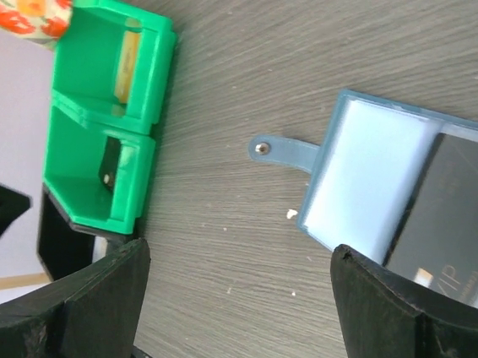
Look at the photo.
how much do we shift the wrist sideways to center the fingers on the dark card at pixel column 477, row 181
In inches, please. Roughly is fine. I'd say 4 inches right.
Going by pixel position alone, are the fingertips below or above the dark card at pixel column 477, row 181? In the photo, the fingertips are below the dark card at pixel column 477, row 181.
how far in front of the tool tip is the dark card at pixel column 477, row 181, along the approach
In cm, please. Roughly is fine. About 4 centimeters, forward only.
